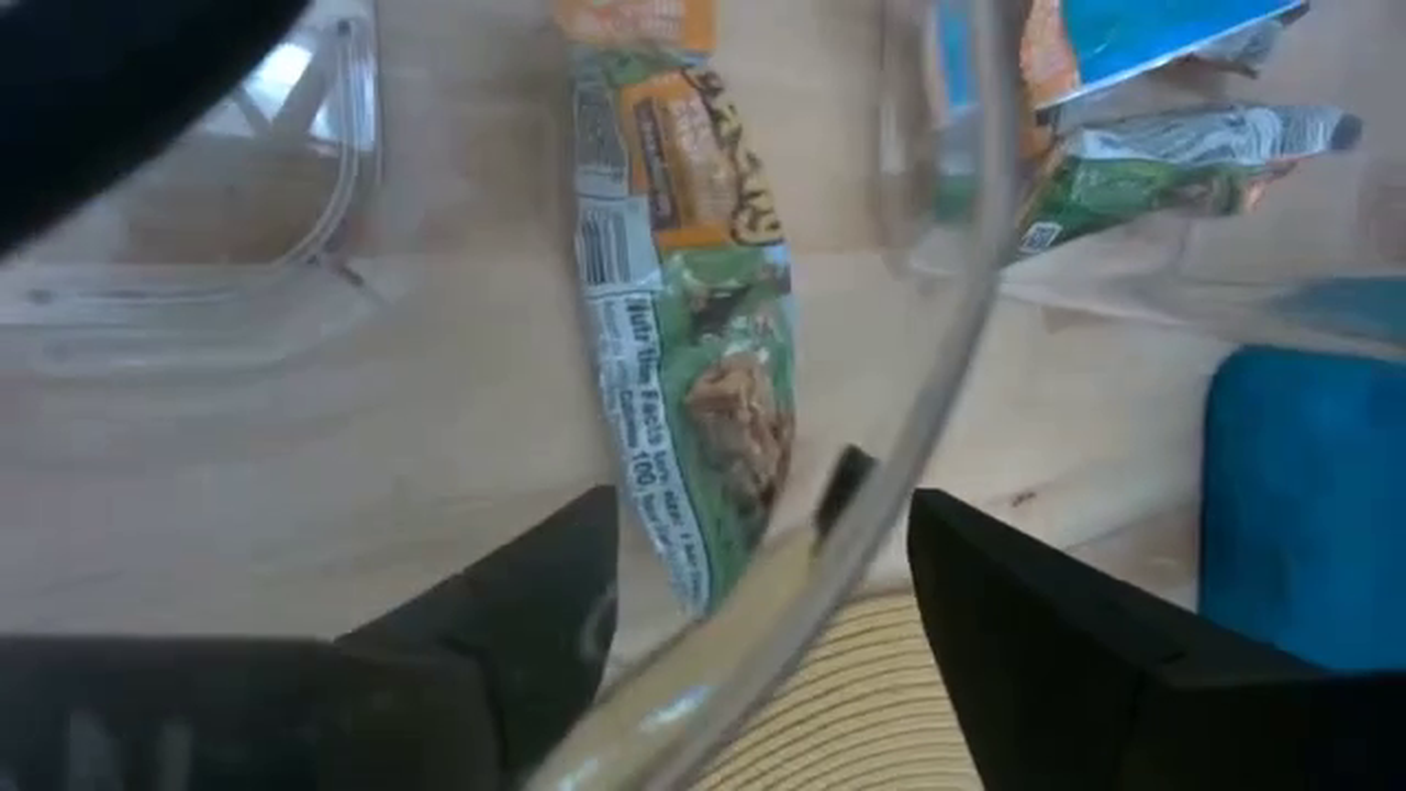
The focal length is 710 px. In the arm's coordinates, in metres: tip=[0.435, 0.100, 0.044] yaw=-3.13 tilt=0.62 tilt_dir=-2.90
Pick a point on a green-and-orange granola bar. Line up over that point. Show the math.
Green-and-orange granola bar: pixel (693, 374)
Going straight down, the gripper lands at: (687, 485)
Gap right in the image: about 0.002 m
Gap up in the image: about 0.020 m
Image right, in the arm's axes = (cos(yaw), sin(yaw)) = (cos(-3.13), sin(-3.13)) = (-1.000, -0.012)
Image up, in the arm's axes = (-sin(yaw), cos(yaw)) = (0.012, -1.000)
Move = gap right * image right + gap up * image up = 0.002 * (-1.000, -0.012) + 0.020 * (0.012, -1.000) = (-0.002, -0.020) m
Target = tip + move = (0.435, 0.100) + (-0.002, -0.020) = (0.433, 0.080) m
Length of the move = sqrt((-0.002)^2 + (-0.020)^2) = 0.02010 m
Already lined up (within 0.02 m)? 0.02010 >= 0.02, so no
